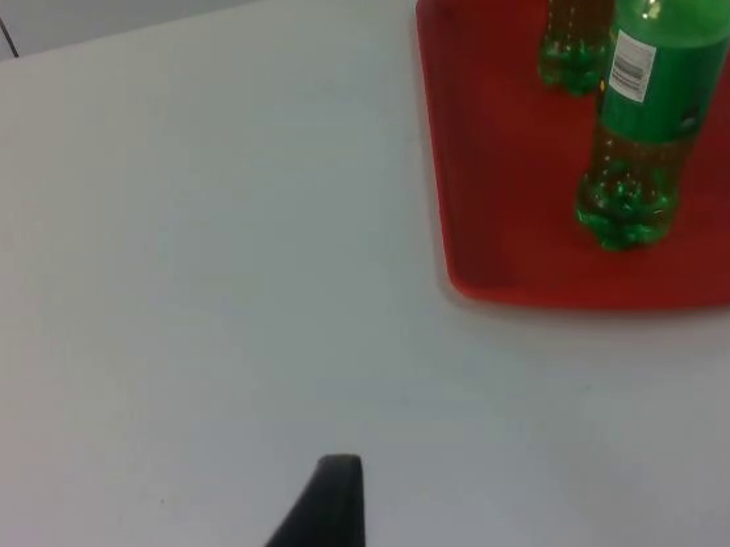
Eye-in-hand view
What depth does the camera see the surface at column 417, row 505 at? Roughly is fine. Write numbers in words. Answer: Forty-one centimetres.
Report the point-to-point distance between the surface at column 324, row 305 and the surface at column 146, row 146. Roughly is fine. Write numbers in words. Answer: Twenty-one centimetres.
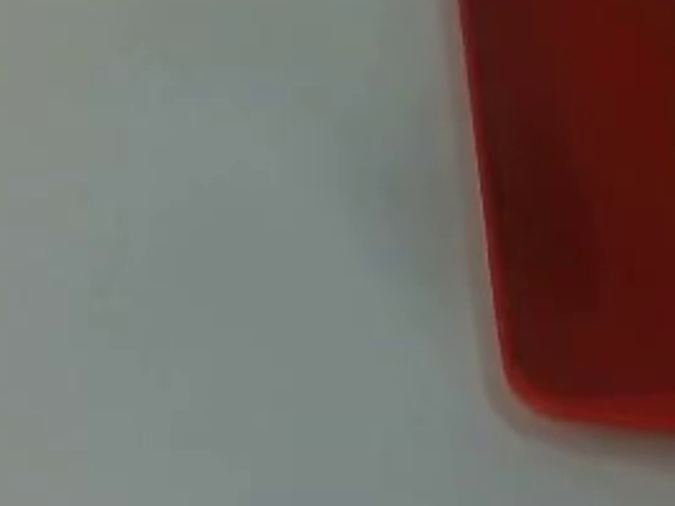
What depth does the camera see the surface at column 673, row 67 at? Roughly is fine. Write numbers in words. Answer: Sixty-one centimetres.
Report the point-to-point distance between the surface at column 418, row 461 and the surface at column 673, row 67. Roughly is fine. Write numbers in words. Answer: Twenty-one centimetres.
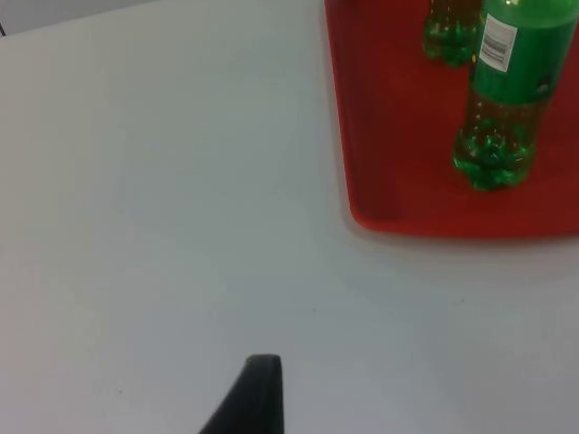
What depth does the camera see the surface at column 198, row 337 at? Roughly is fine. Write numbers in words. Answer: Forty-five centimetres.
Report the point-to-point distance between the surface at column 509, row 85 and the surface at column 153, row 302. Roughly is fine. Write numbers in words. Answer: Twenty-nine centimetres.
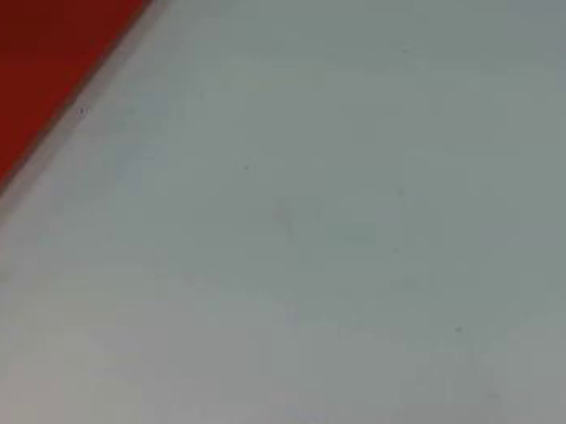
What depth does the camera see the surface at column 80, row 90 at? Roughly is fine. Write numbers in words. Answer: Fifty-six centimetres.
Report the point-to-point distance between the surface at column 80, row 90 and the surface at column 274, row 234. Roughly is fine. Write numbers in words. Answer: Fifteen centimetres.
